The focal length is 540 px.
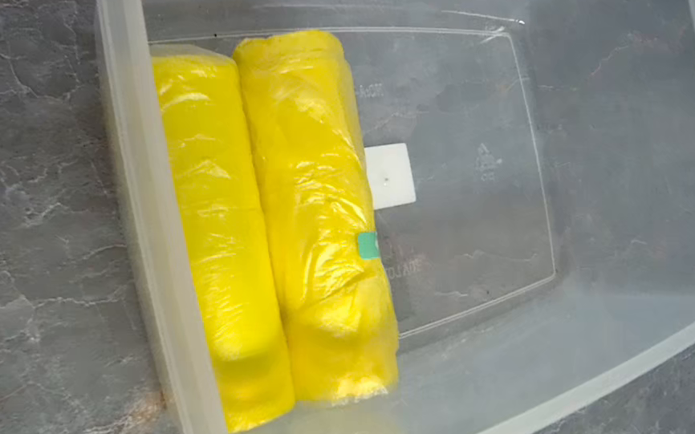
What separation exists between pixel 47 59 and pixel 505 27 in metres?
0.272

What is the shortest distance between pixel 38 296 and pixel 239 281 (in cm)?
8.1

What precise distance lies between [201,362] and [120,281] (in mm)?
100

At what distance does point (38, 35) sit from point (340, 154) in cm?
12.9

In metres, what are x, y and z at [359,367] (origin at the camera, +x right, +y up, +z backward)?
(0.003, -0.055, -0.209)

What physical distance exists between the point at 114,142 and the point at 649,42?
0.280m

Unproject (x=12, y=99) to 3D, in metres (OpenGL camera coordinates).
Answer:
(-0.131, 0.043, -0.197)

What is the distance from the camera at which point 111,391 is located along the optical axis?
203 millimetres

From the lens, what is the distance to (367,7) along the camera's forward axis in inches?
11.92

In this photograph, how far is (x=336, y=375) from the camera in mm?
207

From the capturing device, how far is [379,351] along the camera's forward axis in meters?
0.214

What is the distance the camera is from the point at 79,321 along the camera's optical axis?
0.656ft

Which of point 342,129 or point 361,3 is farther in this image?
point 361,3

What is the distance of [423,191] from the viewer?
310 mm

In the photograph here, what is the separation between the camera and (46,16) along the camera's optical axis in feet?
0.685

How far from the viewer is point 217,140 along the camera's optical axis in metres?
0.192

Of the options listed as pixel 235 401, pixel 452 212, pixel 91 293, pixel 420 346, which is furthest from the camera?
pixel 452 212

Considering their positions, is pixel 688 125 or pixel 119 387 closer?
pixel 119 387

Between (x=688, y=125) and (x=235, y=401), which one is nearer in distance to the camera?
(x=235, y=401)

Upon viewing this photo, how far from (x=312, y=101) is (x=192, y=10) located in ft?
0.266

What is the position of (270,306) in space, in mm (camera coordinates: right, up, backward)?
(-29, -31, -197)

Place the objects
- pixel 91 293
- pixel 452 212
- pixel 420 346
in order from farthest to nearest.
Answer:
pixel 452 212 > pixel 420 346 > pixel 91 293

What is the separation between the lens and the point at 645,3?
0.317 meters
